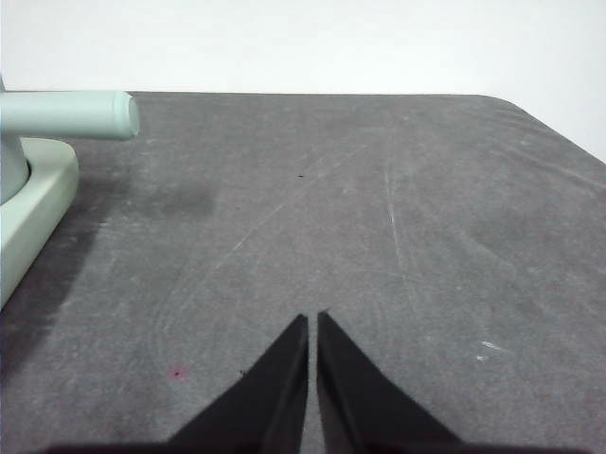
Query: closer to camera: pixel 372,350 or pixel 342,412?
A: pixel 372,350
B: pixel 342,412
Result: B
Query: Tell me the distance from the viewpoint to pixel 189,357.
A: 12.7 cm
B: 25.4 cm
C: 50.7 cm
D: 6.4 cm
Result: B
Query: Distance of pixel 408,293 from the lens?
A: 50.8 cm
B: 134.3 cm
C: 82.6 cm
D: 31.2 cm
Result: D
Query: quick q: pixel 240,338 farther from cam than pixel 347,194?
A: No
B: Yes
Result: A
